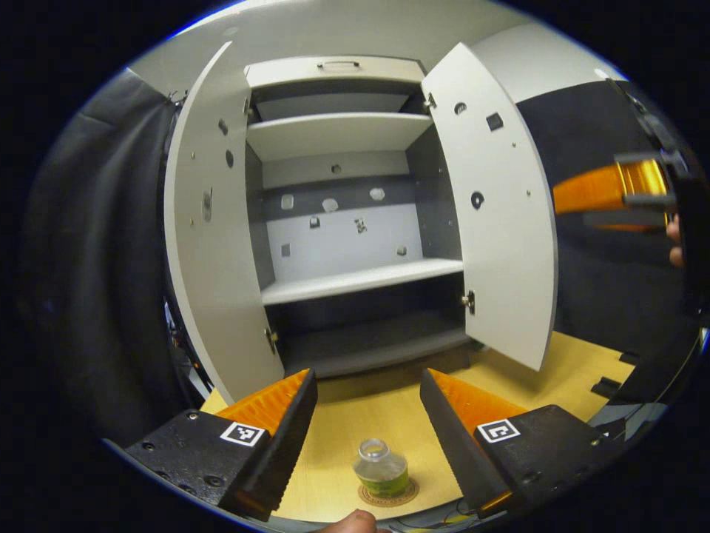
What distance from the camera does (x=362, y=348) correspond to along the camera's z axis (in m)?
0.567

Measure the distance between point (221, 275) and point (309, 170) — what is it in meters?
0.538

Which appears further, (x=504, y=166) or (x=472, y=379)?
(x=472, y=379)

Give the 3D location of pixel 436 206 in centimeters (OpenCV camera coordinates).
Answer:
(22.3, -18.7, 60.5)

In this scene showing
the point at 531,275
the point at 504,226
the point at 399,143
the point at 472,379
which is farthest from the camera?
the point at 399,143

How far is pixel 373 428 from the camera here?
1.286ft

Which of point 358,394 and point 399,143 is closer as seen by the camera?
point 358,394

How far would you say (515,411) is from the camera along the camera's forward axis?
73mm

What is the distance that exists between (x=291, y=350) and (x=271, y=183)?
1.875 ft

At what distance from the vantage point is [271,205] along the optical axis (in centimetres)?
68.3

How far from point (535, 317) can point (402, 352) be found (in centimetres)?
31.4

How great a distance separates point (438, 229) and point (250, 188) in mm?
519

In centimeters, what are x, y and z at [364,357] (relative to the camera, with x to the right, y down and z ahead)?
(2.0, 24.3, 52.2)

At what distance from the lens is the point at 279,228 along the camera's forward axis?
0.695 meters

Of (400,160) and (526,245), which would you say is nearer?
(526,245)

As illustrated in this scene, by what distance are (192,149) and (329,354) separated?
55.7 cm

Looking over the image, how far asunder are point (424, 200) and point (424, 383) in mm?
643

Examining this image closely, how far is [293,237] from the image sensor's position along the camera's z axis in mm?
705

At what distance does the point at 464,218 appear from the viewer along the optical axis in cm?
47.0

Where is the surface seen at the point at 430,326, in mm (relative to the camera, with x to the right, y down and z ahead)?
(211, 191, 625)

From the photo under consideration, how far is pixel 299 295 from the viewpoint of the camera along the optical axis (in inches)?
18.69

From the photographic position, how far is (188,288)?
200mm

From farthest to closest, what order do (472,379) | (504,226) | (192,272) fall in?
(472,379) > (504,226) > (192,272)
